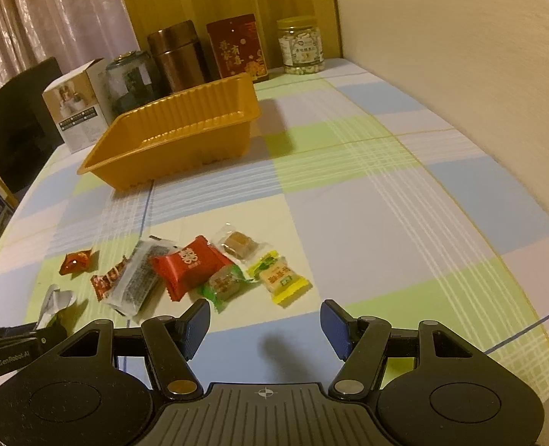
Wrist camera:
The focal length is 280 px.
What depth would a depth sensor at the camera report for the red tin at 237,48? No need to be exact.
538 mm.
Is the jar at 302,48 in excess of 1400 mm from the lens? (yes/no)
No.
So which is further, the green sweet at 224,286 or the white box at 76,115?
The white box.
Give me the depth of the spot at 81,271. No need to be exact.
283 mm.
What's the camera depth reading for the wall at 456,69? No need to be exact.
313 mm.
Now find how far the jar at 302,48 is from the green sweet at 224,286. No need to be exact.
566 mm.
